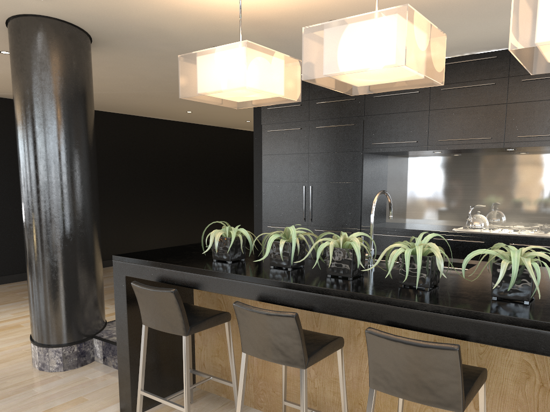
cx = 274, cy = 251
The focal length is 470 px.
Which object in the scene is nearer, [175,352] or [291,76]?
[291,76]

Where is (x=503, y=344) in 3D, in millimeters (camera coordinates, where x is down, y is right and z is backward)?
(331, 815, -1691)

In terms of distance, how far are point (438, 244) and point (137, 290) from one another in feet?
10.8

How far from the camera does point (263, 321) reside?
86.4 inches

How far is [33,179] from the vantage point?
364cm

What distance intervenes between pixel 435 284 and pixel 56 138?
3.00m

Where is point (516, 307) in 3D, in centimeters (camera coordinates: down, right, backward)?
(21, 91, -179)

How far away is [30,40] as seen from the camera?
3.48 meters

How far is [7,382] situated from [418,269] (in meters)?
3.27

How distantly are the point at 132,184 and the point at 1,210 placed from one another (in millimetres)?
2388

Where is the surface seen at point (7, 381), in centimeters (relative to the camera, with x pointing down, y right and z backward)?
(101, -208, -368)

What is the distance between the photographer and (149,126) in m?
9.02

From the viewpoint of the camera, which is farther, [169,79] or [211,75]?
[169,79]

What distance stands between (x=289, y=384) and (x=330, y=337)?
74 cm

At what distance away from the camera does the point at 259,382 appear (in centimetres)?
318

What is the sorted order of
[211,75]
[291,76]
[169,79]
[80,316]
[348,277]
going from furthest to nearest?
1. [169,79]
2. [80,316]
3. [291,76]
4. [211,75]
5. [348,277]

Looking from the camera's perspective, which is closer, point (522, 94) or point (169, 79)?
point (522, 94)

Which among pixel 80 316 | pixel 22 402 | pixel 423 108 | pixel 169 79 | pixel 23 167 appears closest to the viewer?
pixel 22 402

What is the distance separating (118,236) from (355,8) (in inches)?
257

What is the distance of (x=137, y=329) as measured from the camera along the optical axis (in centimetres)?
308

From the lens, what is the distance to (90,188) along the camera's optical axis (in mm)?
3966

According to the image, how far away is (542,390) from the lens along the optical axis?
7.09 feet

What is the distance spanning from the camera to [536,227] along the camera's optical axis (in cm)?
494
